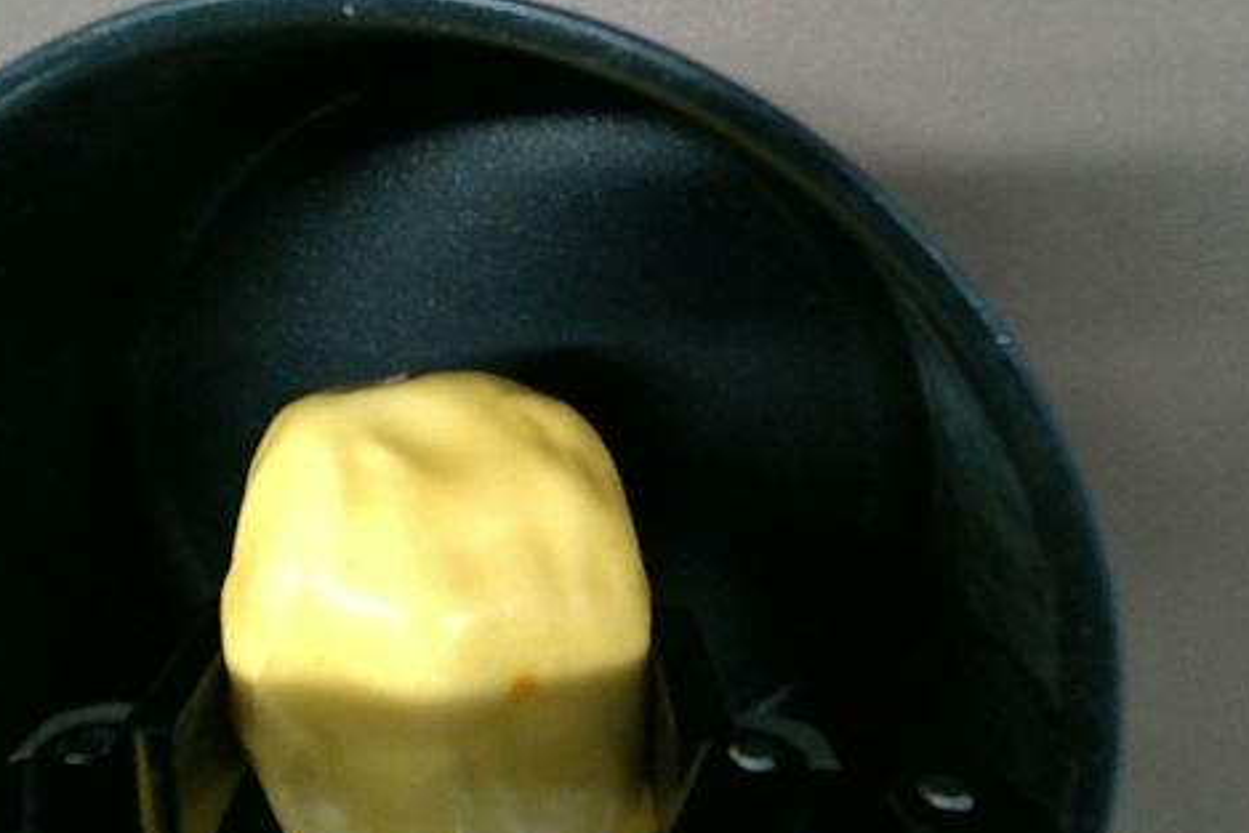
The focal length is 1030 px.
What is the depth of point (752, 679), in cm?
20.6
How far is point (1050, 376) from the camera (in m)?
0.185
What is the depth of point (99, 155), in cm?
14.6
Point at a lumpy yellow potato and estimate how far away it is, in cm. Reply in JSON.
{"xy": [430, 664], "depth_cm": 11.9}
